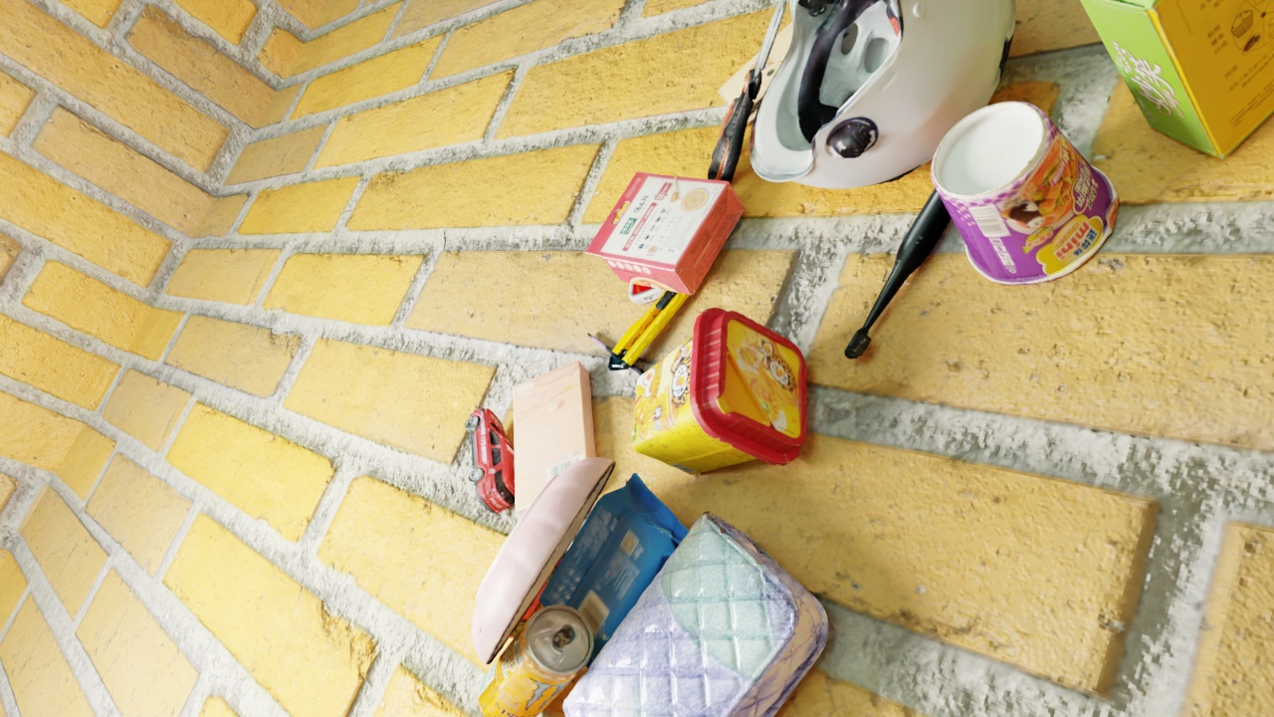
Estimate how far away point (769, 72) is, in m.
0.975
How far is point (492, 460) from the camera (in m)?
0.959
